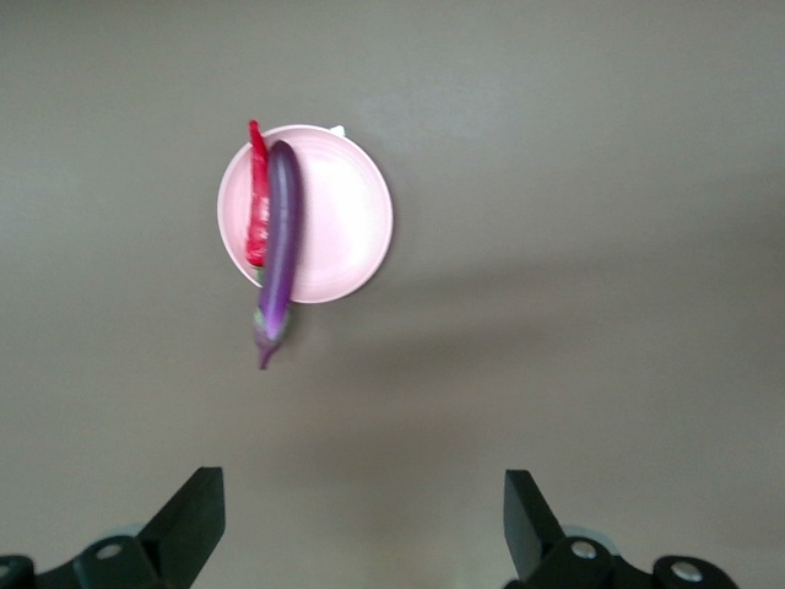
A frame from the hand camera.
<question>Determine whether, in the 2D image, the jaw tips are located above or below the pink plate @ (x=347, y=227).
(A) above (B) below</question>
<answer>(B) below</answer>
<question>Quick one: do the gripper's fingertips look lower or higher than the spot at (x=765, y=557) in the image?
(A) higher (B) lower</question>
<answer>(A) higher</answer>
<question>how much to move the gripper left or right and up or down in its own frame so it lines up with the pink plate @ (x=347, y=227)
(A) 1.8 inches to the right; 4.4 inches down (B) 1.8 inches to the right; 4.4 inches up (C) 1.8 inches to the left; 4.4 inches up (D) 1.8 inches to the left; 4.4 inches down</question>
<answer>(C) 1.8 inches to the left; 4.4 inches up</answer>
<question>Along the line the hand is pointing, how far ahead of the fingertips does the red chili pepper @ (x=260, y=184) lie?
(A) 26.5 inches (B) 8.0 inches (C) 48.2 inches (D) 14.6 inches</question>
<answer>(D) 14.6 inches</answer>
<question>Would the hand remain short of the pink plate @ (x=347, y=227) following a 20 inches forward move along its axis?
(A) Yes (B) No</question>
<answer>(B) No</answer>
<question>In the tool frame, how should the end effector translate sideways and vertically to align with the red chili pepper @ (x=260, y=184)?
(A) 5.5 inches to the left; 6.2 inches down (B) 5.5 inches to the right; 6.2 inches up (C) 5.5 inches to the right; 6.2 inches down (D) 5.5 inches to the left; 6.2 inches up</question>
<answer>(D) 5.5 inches to the left; 6.2 inches up</answer>
